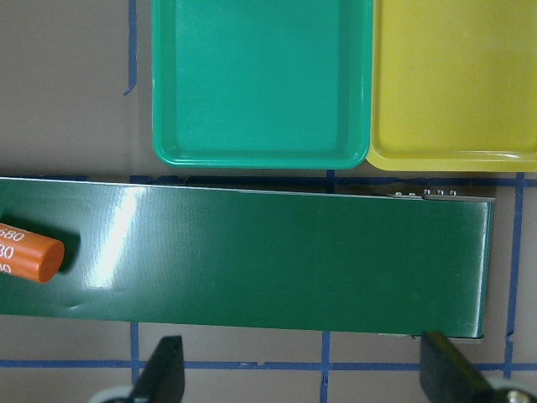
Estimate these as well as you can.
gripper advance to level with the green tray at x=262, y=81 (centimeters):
32.9
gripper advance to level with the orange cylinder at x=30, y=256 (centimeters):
23.1
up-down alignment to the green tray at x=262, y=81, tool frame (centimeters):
up 16.6
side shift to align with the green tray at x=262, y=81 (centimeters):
left 2.3
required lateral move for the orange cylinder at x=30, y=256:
left
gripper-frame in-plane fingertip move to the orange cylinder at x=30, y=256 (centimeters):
left 25.5, then down 2.4
